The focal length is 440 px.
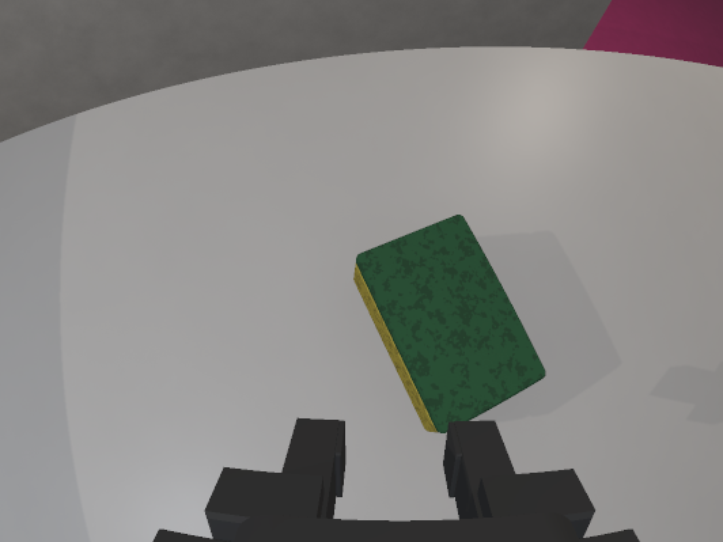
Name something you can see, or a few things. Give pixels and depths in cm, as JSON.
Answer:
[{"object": "sponge", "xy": [446, 323], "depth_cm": 18.9}]

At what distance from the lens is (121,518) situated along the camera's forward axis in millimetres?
177

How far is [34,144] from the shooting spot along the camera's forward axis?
246 millimetres

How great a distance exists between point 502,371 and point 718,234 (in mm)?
236

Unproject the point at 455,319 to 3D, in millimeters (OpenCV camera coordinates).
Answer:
(42, 22, 190)

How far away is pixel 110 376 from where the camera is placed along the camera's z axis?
201mm

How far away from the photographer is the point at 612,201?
10.07 inches

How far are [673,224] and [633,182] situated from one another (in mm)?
42

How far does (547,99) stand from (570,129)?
2.9cm

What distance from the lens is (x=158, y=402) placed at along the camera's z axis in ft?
0.654

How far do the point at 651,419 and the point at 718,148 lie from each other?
0.847ft

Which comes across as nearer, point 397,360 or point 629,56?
point 397,360

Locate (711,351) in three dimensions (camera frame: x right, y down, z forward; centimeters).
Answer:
(23.6, 5.4, 22.5)

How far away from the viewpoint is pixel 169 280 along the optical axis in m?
0.221

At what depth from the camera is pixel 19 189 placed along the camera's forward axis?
0.234 metres

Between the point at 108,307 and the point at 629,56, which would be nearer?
the point at 108,307

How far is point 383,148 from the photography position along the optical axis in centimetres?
25.6
